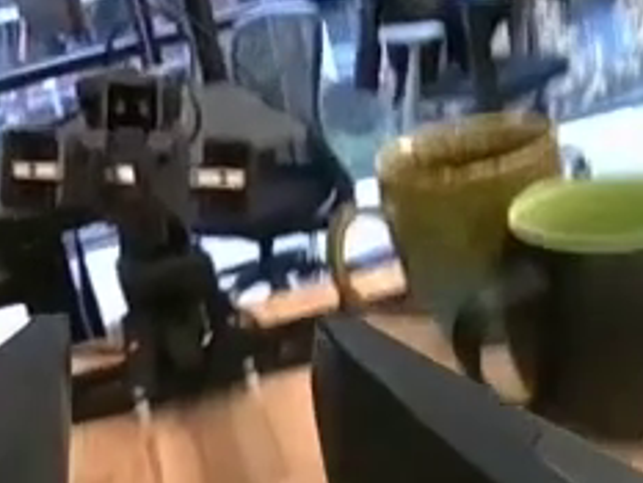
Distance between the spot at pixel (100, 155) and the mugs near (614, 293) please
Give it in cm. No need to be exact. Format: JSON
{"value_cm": 36}
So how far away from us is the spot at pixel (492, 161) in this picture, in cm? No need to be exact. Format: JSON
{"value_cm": 53}
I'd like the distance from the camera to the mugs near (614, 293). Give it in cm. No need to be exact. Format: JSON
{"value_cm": 40}
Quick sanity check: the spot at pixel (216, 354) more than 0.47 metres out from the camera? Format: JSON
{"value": true}
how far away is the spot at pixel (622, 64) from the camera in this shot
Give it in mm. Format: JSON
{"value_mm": 3924}
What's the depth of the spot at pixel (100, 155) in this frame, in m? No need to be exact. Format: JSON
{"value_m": 0.63}
